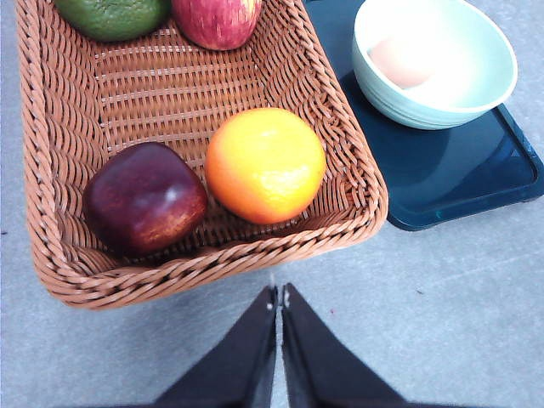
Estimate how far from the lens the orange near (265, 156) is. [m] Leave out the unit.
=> 0.228
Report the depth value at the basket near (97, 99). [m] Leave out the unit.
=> 0.293
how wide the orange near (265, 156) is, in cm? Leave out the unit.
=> 7.4
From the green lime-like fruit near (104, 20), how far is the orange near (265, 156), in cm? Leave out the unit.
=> 17.1
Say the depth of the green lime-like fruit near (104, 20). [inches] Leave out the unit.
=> 11.2
